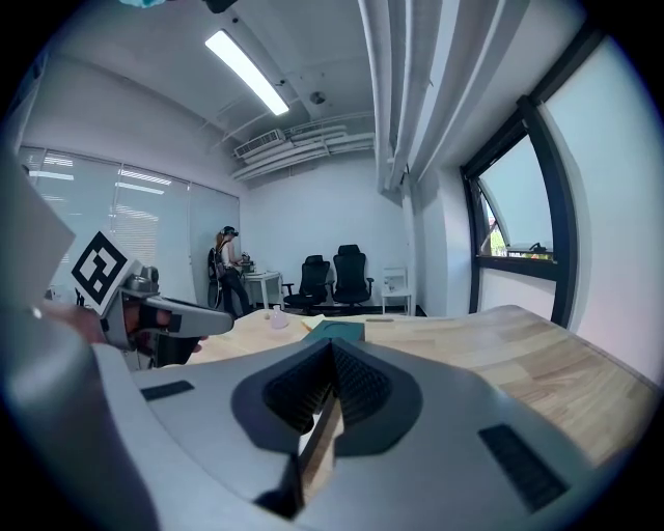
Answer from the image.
Q: What's the distance to pixel <342, 178> from the camera position?
A: 258 centimetres
Q: What's the distance to pixel <392, 142> from the camera position?
A: 197 centimetres
Q: What's the distance to pixel <346, 336> from the camera position?
A: 42 centimetres
Q: What's the distance to pixel <249, 155> from the camera position?
A: 228 centimetres
Q: What's the distance to pixel <429, 134> from the camera position?
A: 103 centimetres
Q: What's the distance to pixel <404, 164> from the camera position?
A: 150 centimetres
Q: Can you tell how far pixel <426, 243> is from the camera?
A: 189 centimetres
Q: How far does pixel <249, 155> sit from pixel <392, 142>?
A: 242 centimetres
